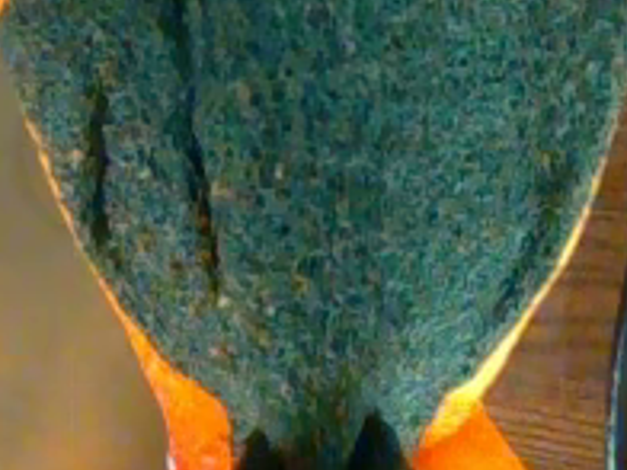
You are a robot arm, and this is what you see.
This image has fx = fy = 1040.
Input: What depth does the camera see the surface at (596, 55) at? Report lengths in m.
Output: About 0.093 m.
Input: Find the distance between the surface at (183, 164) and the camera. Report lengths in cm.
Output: About 9.1 cm.
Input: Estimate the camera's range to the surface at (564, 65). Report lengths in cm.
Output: About 9.2 cm.
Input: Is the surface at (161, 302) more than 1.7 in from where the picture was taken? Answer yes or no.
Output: Yes.
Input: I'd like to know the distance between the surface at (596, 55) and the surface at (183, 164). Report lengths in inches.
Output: About 1.5 in.
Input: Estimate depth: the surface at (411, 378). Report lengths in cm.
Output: About 9.1 cm.
